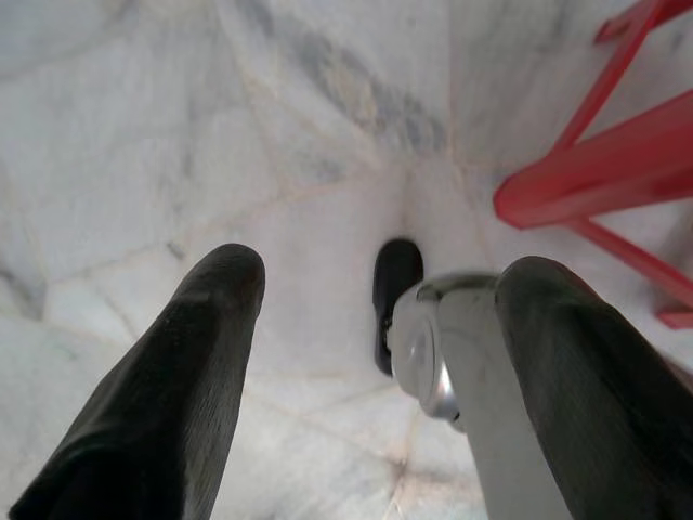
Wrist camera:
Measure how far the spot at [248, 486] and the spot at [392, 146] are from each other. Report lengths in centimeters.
55.6 cm
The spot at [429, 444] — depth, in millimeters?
664 mm
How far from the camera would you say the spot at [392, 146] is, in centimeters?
65.2 cm
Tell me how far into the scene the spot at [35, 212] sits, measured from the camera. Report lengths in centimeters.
66.6 cm
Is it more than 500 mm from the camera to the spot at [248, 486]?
yes
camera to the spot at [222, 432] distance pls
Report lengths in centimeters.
7.3 cm
